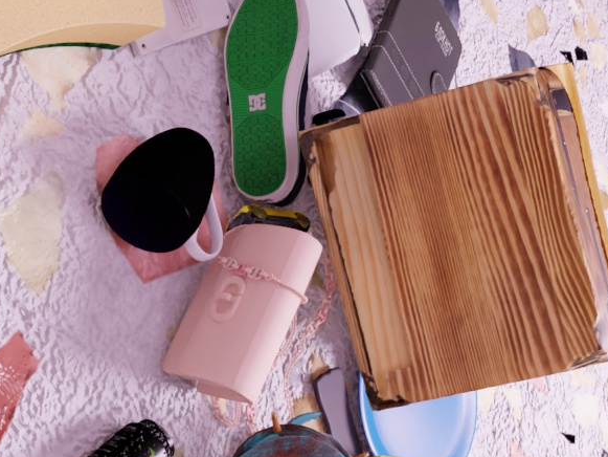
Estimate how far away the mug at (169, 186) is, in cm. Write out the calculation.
Opposite edges: (164, 130), (164, 253)
Real size ≈ 10.8 cm
Size in pixels = 253 - 130 = 123 px
Focal length ≈ 960 px
Distance from the camera = focal length * real size / size in pixels = 960 * 10.8 / 123 = 84.3 cm
